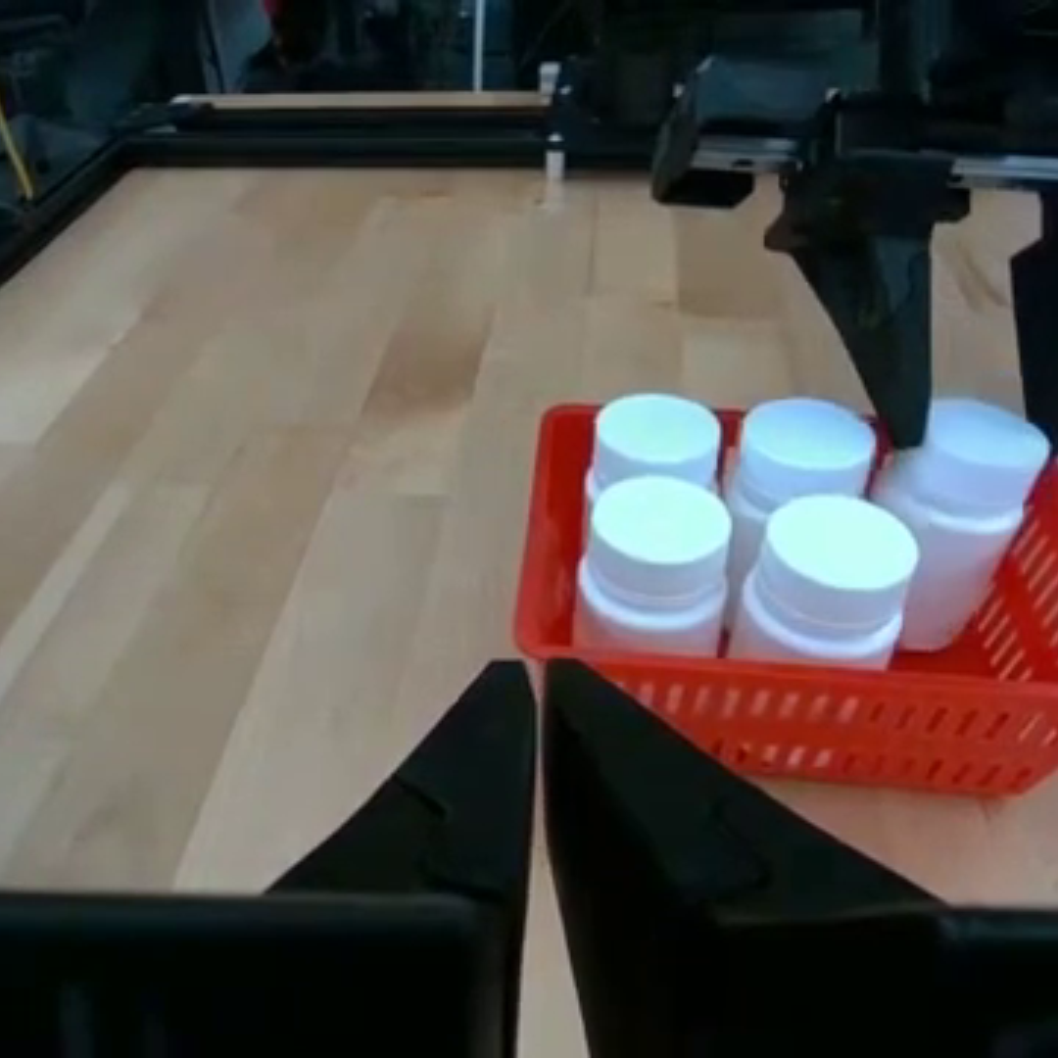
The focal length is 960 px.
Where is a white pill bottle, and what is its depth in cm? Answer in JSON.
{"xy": [827, 586], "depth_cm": 21.7}
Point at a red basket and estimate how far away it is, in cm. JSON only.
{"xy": [971, 721], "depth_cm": 22.3}
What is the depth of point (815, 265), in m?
0.278
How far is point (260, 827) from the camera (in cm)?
25.6
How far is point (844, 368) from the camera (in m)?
0.415
